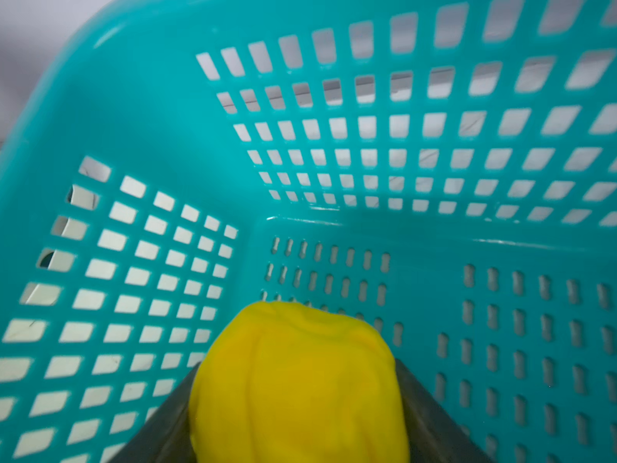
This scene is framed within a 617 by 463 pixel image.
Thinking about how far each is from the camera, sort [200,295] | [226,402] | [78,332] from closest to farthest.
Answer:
[226,402] → [78,332] → [200,295]

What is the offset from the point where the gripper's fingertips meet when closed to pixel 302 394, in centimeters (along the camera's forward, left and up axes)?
(-2.8, -0.3, 0.9)

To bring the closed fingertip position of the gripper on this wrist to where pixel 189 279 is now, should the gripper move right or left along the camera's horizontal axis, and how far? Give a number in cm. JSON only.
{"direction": "left", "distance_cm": 5.4}

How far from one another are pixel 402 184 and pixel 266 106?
65 mm

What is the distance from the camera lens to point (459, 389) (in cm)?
11.2

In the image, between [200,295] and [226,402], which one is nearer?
[226,402]

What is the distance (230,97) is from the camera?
98 millimetres

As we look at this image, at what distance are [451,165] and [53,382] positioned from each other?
15.9 cm

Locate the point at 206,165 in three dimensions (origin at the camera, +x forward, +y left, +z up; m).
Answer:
(0.124, 0.050, 0.030)

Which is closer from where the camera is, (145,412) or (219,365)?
(219,365)

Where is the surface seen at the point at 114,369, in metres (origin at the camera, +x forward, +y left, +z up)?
(0.100, 0.077, -0.051)

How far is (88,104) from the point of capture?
85mm

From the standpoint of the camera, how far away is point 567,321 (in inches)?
4.26

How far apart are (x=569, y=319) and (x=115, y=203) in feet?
0.612

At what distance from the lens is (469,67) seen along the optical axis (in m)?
0.073

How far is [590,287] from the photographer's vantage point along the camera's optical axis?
109mm

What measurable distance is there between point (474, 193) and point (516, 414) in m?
0.081

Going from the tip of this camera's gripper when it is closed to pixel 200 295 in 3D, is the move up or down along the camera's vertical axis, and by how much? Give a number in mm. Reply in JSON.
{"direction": "up", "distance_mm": 19}

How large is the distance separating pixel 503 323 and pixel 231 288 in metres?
0.130

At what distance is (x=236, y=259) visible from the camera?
0.148 m

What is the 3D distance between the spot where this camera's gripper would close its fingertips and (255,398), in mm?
32

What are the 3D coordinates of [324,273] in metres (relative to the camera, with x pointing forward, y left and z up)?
(0.142, -0.008, -0.021)

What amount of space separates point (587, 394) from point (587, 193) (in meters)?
0.069

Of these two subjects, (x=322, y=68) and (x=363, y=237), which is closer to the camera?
(x=322, y=68)

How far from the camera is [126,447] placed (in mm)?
59

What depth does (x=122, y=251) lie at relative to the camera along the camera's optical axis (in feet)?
0.320

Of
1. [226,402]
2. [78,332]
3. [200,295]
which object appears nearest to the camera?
[226,402]
